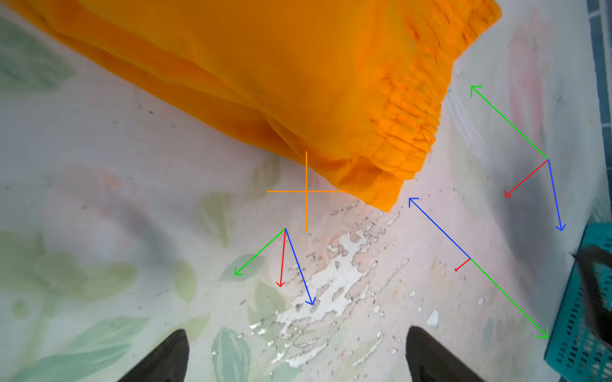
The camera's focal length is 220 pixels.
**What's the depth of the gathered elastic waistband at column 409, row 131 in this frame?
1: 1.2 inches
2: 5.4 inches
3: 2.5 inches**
2

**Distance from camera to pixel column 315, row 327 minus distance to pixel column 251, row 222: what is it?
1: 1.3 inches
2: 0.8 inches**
1

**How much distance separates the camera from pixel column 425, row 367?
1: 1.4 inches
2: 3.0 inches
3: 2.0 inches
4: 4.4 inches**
2

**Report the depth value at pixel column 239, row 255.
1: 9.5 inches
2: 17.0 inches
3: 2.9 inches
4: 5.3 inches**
4

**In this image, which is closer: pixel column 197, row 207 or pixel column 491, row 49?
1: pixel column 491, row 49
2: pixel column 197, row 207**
2

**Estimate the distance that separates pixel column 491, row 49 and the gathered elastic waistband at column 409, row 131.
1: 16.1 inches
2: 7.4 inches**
2

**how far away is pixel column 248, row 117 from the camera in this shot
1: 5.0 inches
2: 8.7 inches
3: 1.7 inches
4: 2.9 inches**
1

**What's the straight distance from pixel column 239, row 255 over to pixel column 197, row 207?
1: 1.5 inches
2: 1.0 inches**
1

